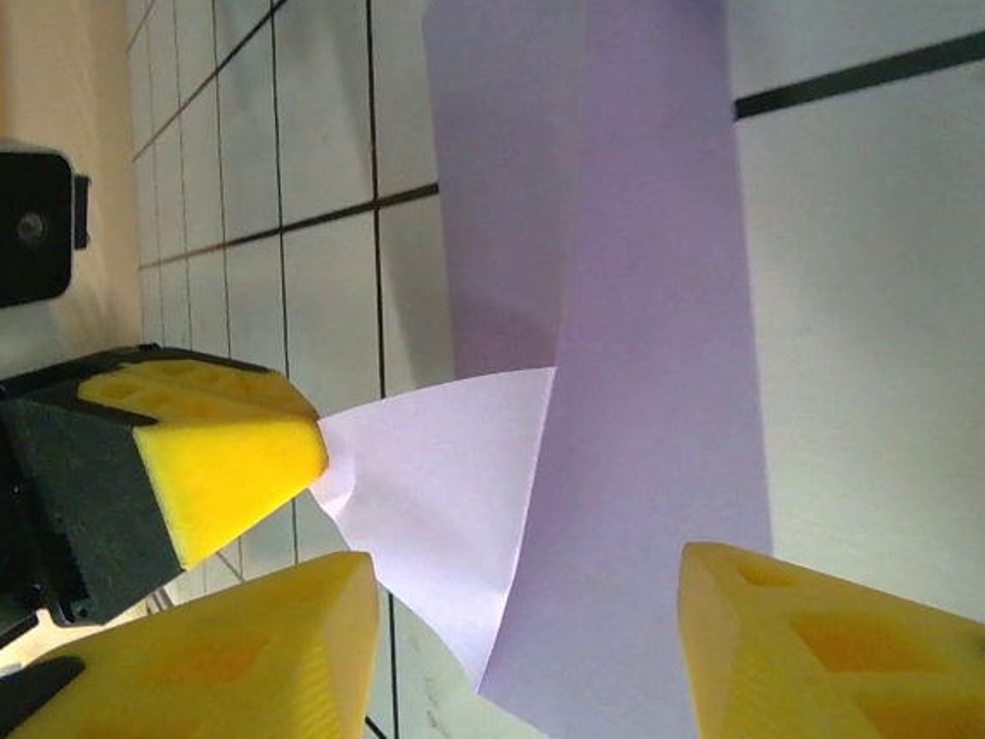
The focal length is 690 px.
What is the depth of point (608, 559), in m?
0.155
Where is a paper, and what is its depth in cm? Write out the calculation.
Position in the image: (426, 487)
Opposite edges: (312, 491), (521, 528)
Size in pixels = sqrt((521 - 312)^2 + (528 - 491)^2) = 212 px
Physical size ≈ 5.4 cm
Depth = focal length * physical size / size in pixels = 690 * 5.4 / 212 = 17.6 cm
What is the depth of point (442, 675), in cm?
22.1
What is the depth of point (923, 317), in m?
0.099
